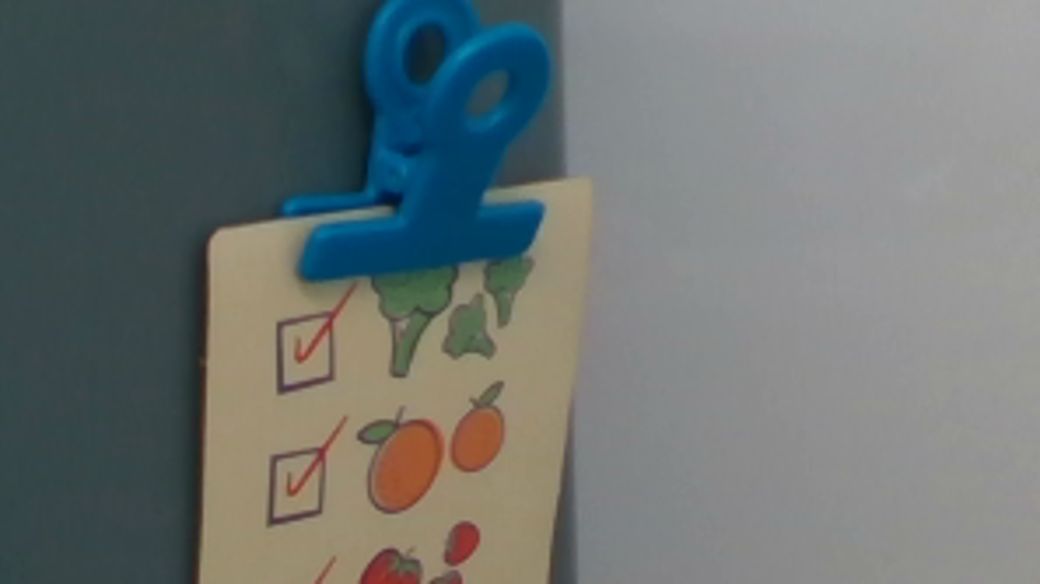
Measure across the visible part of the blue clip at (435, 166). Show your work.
Physical size ~ 4.1 cm
Opposite edges: (382, 276), (505, 24)
Apparent size = sqrt((505 - 382)**2 + (276 - 24)**2) = 280 px
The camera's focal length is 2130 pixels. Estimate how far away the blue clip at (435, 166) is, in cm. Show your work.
Depth = focal length * physical size / apparent size = 2130 * 4.1 / 280 = 31.2 cm
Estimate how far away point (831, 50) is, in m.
0.549
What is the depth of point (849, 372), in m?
0.583
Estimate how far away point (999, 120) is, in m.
0.556
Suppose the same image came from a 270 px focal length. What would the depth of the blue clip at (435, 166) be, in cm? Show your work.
Depth = focal length * physical size / apparent size = 270 * 4.1 / 280 = 4.0 cm
